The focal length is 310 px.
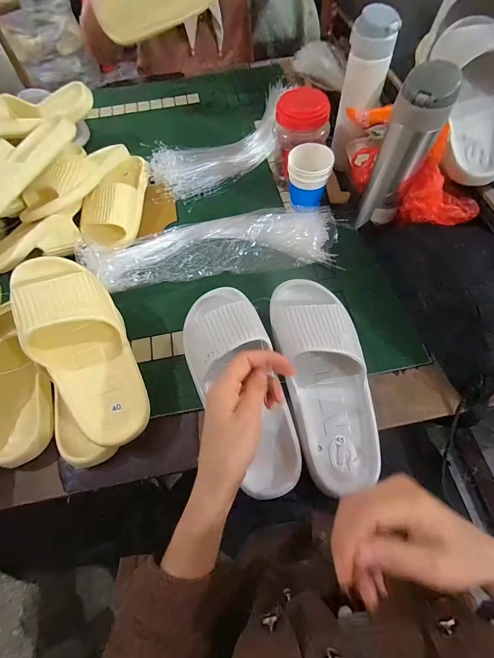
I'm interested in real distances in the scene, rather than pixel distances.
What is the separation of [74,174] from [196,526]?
22.49 inches

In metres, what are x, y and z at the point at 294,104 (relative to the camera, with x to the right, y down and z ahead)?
(0.076, -0.365, 0.502)

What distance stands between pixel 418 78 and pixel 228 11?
808 mm

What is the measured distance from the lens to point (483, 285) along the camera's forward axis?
1.362 ft

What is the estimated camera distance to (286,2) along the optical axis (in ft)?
3.501

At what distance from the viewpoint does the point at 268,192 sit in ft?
1.968

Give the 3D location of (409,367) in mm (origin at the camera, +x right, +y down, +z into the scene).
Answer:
(229, 54, 434)

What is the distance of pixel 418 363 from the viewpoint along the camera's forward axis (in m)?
0.436

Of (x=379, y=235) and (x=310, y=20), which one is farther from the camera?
(x=310, y=20)

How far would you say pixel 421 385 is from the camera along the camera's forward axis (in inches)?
16.63

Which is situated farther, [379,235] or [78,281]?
[379,235]

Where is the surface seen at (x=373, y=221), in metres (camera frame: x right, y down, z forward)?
(0.211, -0.180, 0.514)

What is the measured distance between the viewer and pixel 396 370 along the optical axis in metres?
0.436

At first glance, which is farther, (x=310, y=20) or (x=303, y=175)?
(x=310, y=20)

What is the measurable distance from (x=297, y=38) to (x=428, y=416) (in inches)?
55.84

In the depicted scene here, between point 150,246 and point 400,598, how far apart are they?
0.545 metres

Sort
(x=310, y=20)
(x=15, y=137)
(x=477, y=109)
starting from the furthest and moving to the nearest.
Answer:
(x=310, y=20)
(x=15, y=137)
(x=477, y=109)

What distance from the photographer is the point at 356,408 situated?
0.395 m

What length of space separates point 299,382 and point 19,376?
382mm

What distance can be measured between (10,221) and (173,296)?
1.202 ft

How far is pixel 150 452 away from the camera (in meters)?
0.402

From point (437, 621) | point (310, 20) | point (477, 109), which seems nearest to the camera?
point (437, 621)

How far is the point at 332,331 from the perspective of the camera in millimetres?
394
